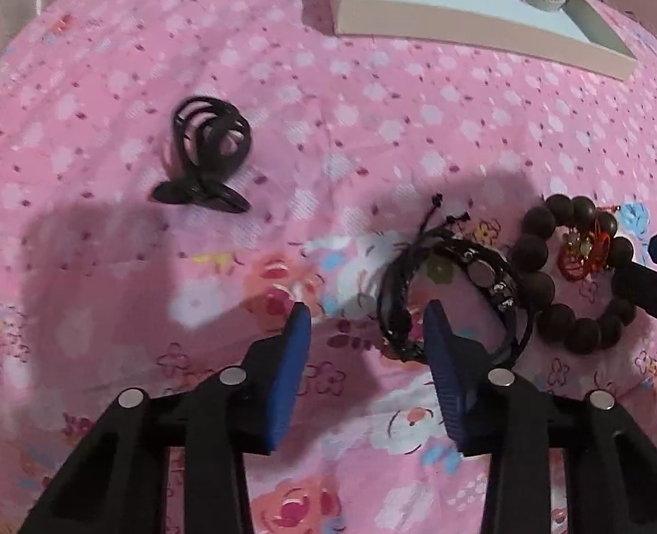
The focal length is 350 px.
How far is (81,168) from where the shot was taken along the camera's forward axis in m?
0.163

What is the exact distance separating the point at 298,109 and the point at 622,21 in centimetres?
57.9

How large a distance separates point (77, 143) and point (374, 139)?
18.5cm

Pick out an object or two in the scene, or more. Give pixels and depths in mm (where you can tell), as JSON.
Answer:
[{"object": "cord bracelet", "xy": [451, 294]}, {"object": "bed", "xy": [421, 131], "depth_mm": 186}]

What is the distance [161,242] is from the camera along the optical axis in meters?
0.155

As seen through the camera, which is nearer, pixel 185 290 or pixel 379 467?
pixel 379 467

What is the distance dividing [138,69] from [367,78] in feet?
0.526

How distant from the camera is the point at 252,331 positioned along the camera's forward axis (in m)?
0.145

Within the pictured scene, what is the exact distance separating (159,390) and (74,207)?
4.35 inches

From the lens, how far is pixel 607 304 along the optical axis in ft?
0.510

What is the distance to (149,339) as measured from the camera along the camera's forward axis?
14.0 cm

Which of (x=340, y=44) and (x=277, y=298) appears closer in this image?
(x=277, y=298)

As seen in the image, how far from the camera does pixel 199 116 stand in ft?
0.471

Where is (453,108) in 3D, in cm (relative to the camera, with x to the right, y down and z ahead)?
(7.9, -10.0, 19.5)

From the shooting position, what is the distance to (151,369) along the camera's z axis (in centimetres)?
13.6

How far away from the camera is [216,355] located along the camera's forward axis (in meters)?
0.141

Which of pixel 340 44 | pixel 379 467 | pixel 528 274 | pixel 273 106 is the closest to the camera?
pixel 379 467

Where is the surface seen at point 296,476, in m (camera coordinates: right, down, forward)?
(-0.015, 0.087, 0.126)
